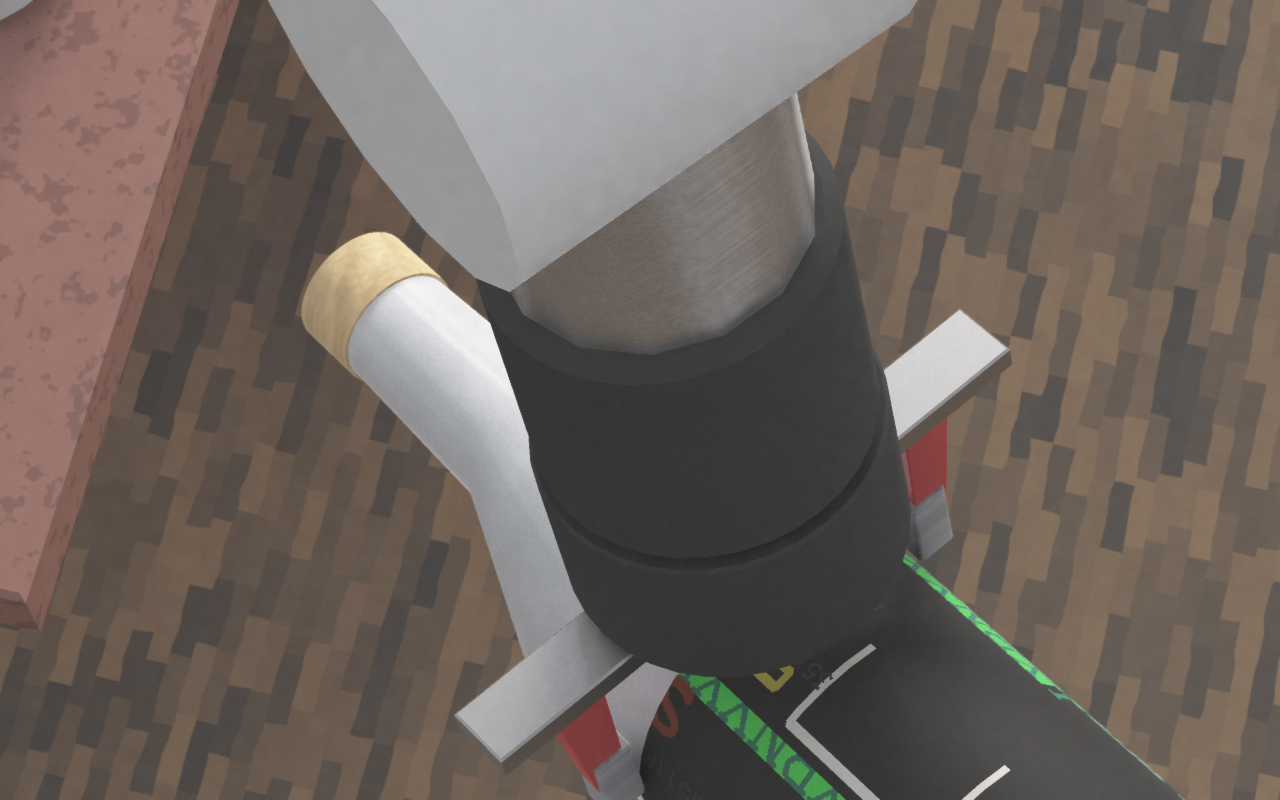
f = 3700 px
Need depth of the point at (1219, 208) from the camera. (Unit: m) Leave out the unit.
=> 1.828
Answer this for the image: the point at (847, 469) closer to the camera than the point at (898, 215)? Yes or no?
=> yes
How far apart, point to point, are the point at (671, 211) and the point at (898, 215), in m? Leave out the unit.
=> 1.236
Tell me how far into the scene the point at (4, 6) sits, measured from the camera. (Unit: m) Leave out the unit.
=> 1.088
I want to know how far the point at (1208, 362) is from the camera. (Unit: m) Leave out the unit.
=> 1.798
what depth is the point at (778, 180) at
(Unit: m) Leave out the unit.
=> 0.615
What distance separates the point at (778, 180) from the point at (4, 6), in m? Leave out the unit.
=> 0.523
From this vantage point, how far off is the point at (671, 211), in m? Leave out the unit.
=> 0.600
